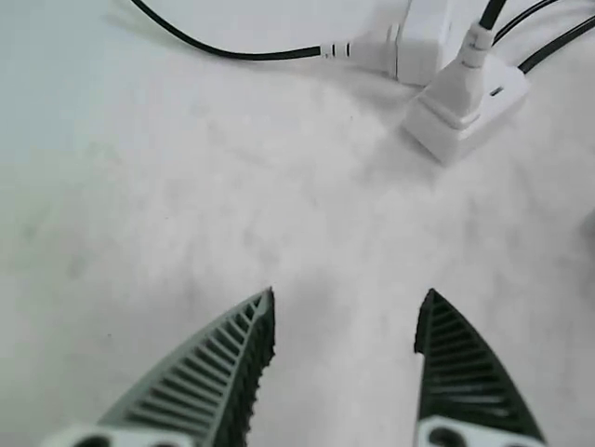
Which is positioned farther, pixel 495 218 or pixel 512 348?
pixel 495 218

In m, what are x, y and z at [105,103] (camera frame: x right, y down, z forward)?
(-0.100, -0.063, 0.220)

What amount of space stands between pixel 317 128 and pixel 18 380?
16.5 centimetres

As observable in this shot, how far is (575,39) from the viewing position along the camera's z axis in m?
0.21

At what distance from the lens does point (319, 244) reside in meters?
0.18

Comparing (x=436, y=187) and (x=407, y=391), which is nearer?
(x=407, y=391)

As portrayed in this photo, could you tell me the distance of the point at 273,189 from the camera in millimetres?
190

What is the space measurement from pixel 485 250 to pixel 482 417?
102 mm

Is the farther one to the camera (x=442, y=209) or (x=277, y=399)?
(x=442, y=209)

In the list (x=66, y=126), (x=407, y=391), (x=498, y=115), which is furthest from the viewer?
(x=66, y=126)

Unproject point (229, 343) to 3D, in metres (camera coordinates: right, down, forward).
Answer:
(-0.017, 0.029, 0.103)

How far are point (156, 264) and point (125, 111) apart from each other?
8.8 cm

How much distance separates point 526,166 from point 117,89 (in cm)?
20.5

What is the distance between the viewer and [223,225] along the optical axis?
18.5cm

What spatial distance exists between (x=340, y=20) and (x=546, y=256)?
0.16 m

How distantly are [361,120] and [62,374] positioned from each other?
0.17 m

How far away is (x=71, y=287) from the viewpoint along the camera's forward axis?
0.588 feet

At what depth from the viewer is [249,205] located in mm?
188

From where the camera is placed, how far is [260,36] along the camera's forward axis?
23.1cm

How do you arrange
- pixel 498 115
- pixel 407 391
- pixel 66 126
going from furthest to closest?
pixel 66 126 > pixel 498 115 > pixel 407 391

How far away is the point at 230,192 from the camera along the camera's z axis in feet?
0.63

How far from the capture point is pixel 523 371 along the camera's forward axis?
0.15 m

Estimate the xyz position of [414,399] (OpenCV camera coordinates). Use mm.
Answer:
(42, 62, 150)
